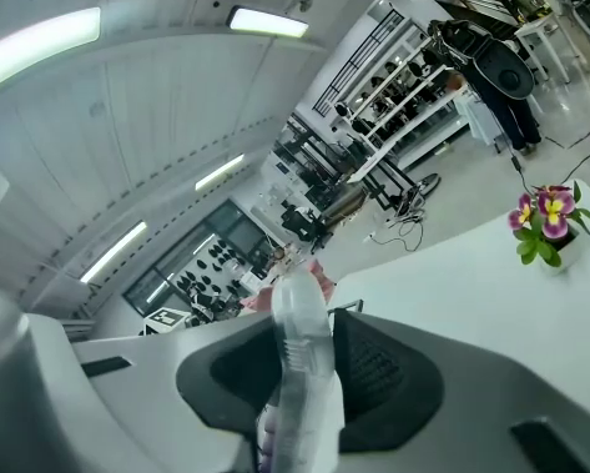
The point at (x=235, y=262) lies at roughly 14.5 feet from the camera.
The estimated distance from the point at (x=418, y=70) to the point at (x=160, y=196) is 15.1 feet.
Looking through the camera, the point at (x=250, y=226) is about 16.5 feet away.
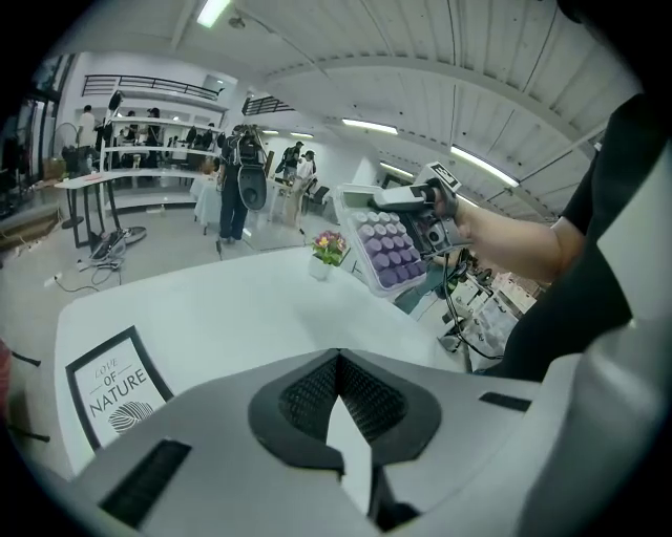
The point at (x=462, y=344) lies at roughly 6.1 feet from the camera.
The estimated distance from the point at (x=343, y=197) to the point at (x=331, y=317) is 1.0 feet.
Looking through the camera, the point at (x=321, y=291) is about 1.5 feet away.
